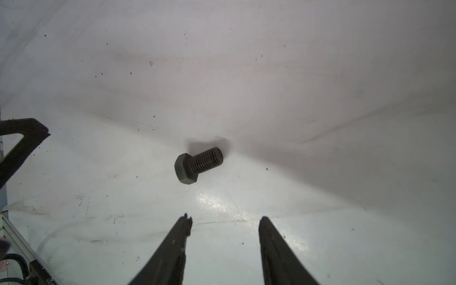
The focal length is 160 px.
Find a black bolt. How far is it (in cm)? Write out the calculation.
Position in the image: (190, 165)
Endpoints: (175, 172), (222, 156)
Size in the image = sqrt((222 - 175)^2 + (172 - 156)^2) = 50 px
True size ≈ 4.3 cm
Depth = focal length * true size / size in the image = 160 * 4.3 / 50 = 13.8 cm
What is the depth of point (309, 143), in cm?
11.4
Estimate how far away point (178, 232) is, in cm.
7.8
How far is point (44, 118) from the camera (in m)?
0.289
